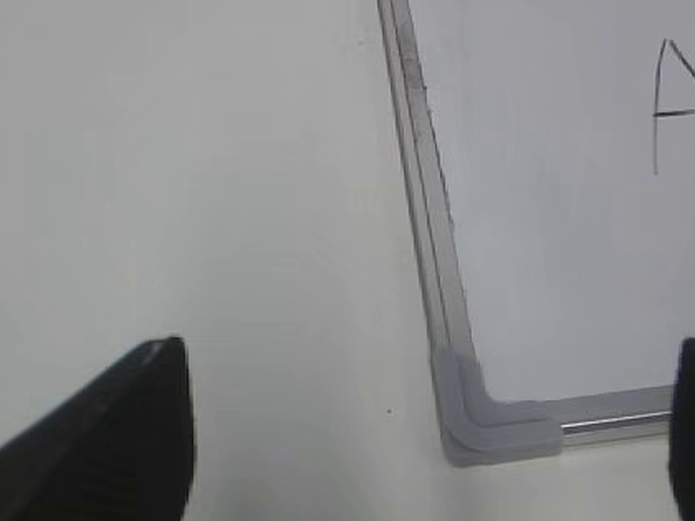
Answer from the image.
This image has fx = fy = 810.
The camera is separated from the surface at column 333, row 227 by 41.4 cm.
From where the picture was taken, the surface at column 159, row 411 is about 11.0 cm away.
The surface at column 419, row 497 lies at roughly 33.5 cm from the camera.
The estimated depth of the surface at column 551, row 295 from the camera is 37.5 cm.
Looking through the camera, the surface at column 551, row 192 is about 40.6 cm away.
Along the camera's viewing axis, the surface at column 601, row 33 is 46.4 cm out.
